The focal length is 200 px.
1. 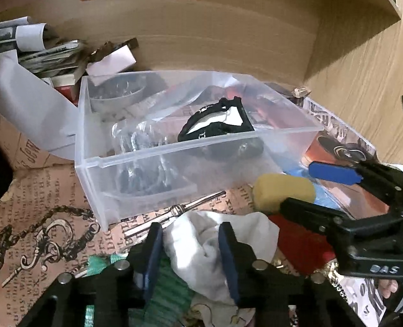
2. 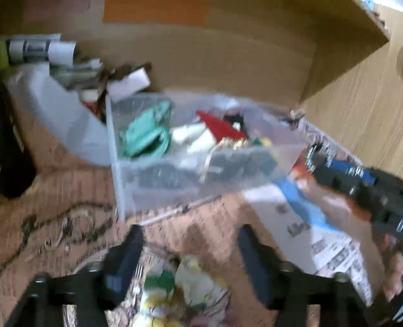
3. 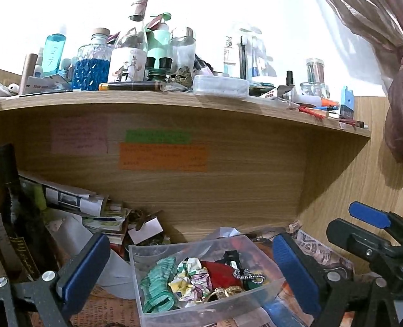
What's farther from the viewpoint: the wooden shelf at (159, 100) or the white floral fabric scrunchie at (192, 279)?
white floral fabric scrunchie

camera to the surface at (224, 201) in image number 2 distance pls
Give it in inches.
9.3

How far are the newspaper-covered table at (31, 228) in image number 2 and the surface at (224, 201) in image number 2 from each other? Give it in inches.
9.2

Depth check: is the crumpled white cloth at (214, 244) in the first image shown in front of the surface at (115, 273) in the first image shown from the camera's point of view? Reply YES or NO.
NO

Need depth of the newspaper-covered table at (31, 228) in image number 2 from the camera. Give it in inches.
5.8

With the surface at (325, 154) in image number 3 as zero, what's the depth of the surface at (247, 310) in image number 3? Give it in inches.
-8.0

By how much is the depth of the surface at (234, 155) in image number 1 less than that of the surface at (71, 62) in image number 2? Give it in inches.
1.7

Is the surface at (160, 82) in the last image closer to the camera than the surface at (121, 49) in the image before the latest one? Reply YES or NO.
YES

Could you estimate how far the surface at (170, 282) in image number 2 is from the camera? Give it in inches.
5.0

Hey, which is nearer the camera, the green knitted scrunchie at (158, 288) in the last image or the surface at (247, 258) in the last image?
green knitted scrunchie at (158, 288) in the last image

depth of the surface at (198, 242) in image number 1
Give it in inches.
4.2

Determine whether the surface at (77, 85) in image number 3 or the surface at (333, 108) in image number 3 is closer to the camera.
surface at (77, 85) in image number 3

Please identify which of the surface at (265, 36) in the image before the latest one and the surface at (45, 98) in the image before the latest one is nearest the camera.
surface at (45, 98) in the image before the latest one

